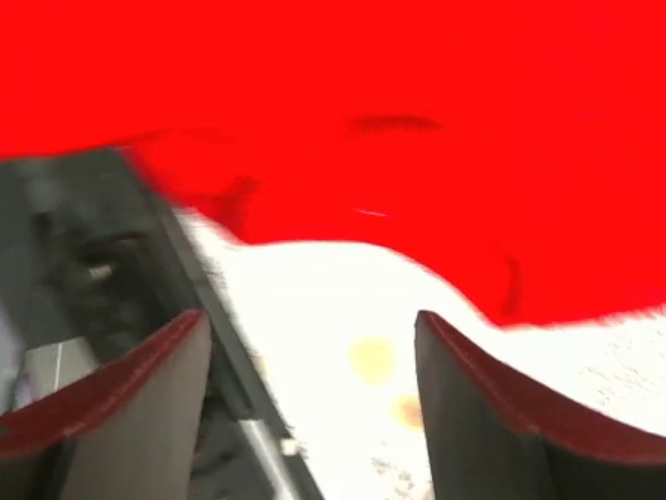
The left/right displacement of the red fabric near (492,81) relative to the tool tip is 77 mm to the right.
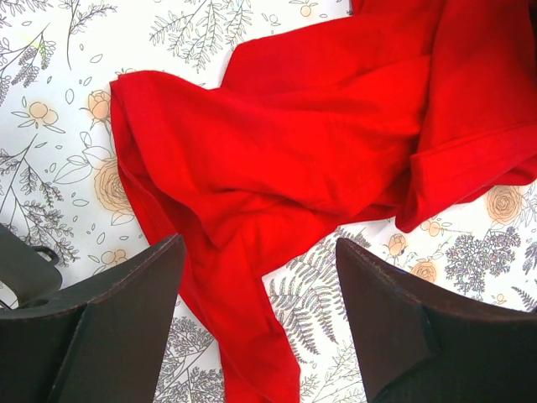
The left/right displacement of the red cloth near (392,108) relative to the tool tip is 91 mm to the right.
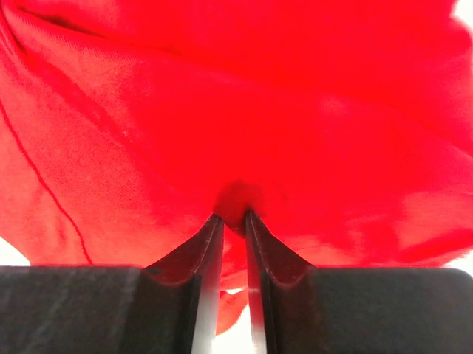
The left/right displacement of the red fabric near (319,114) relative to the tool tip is 38 mm to the right.
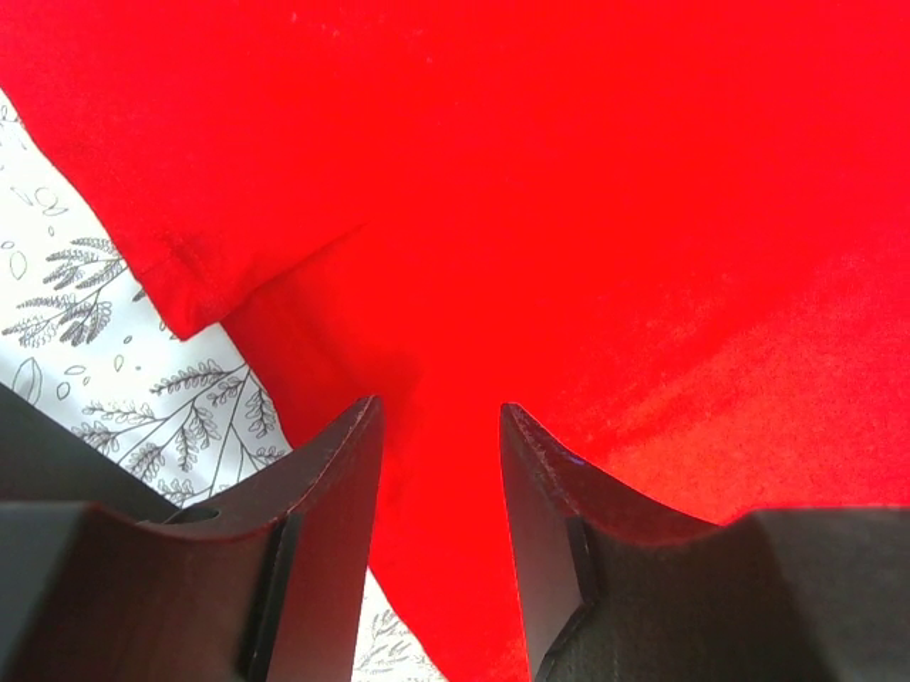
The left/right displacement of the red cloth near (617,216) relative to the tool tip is 57 mm to the right.
